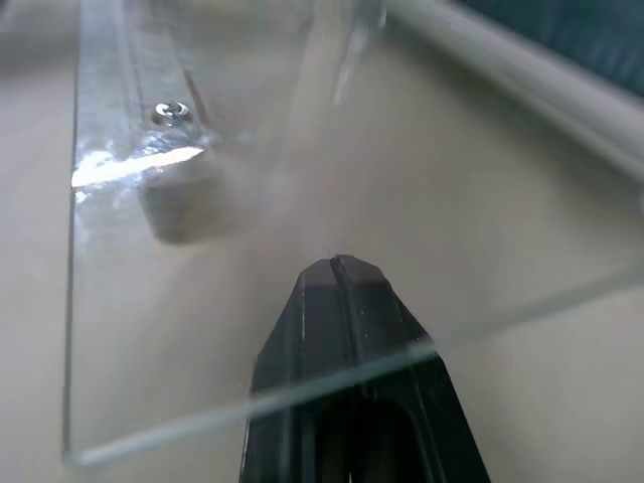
From where this photo was taken, how far away is the surface at <332, 331>?
Around 6.5 cm
Is the surface at <349, 319> more distant from the camera than 4 cm? Reply YES or NO.
YES
Would you say the surface at <411, 379> sits under 4 cm away from the camera? Reply YES or NO.
NO
How far away does the surface at <361, 305> sit from the point where this was shot?
Around 6.8 cm
What depth would a depth sensor at the camera report for the surface at <410, 382>?
Around 6.1 cm
